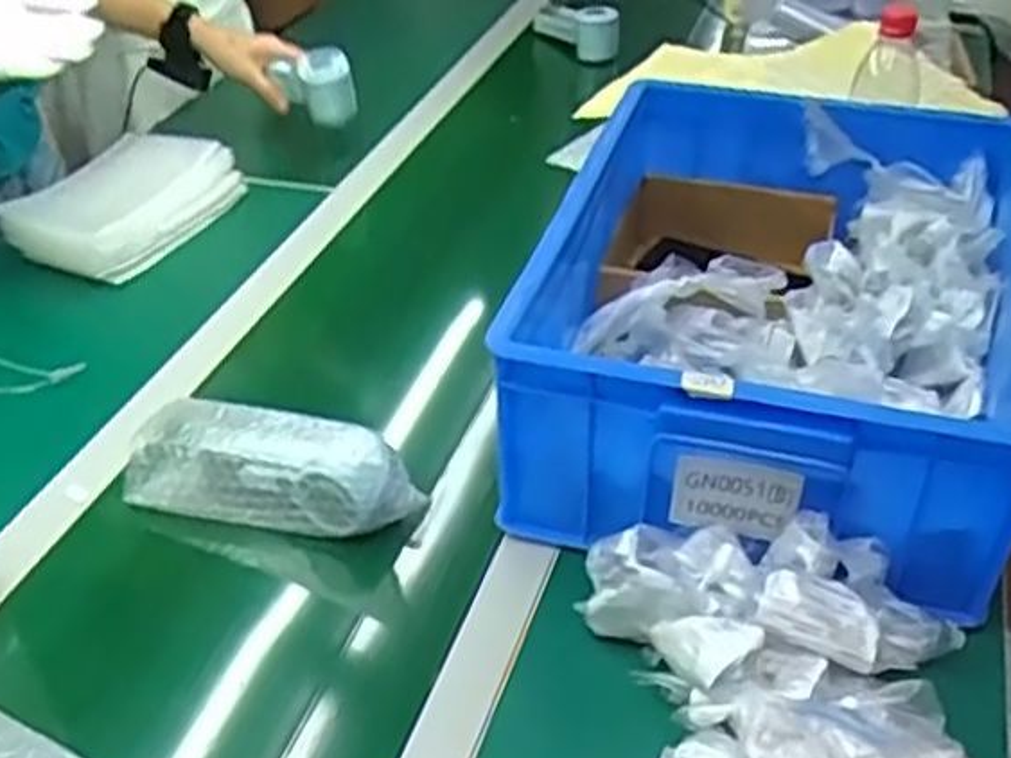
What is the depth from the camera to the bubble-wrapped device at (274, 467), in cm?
80.0
